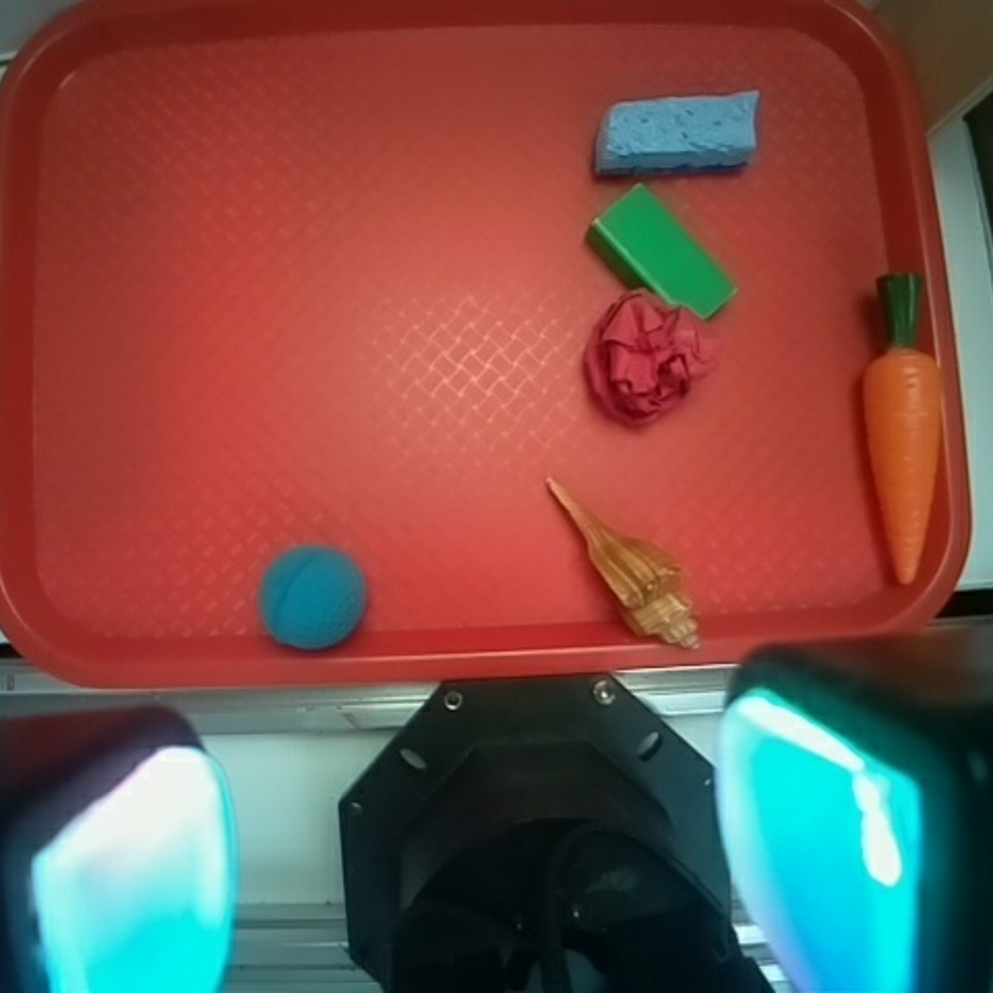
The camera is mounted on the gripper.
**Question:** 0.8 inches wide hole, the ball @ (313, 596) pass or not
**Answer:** no

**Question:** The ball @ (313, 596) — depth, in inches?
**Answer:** 9.9

